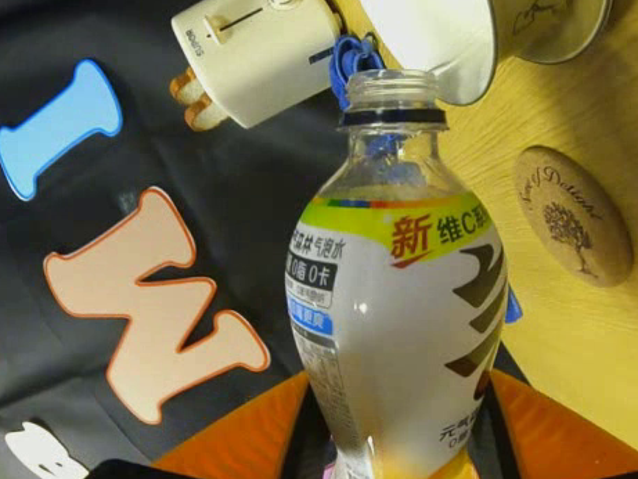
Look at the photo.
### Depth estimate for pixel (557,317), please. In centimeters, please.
About 35.9 cm

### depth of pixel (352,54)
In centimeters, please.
About 37.2 cm

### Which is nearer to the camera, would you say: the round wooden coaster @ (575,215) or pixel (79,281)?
The round wooden coaster @ (575,215)

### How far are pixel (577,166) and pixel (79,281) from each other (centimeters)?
About 82.6 cm

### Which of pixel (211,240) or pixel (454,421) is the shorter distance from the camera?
Pixel (454,421)

